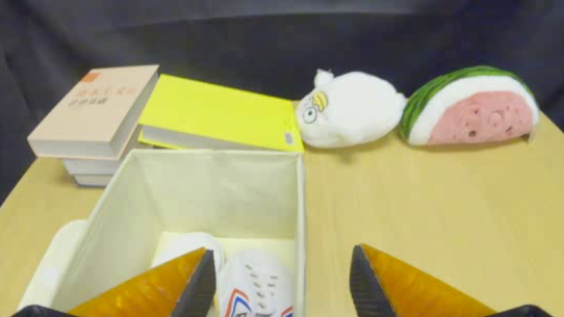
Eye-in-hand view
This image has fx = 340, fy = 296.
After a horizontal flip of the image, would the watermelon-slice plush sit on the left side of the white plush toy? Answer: Yes
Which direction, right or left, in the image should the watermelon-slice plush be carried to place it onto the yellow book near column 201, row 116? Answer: Left
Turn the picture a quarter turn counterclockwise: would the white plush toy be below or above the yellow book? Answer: Above
